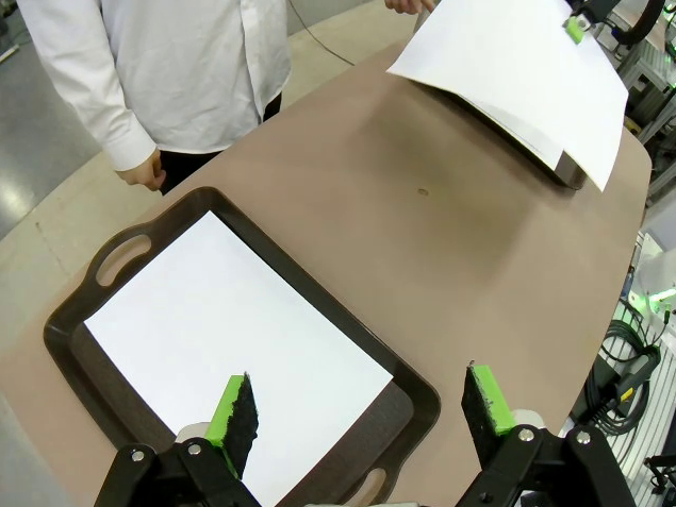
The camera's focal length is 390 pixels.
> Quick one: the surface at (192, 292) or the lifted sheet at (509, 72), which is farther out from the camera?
surface at (192, 292)
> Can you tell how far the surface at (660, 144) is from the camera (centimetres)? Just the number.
170.7
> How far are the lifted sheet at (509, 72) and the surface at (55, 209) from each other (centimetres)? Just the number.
162.2
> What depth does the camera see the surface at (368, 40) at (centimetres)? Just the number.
196.2
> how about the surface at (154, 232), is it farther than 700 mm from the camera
No.
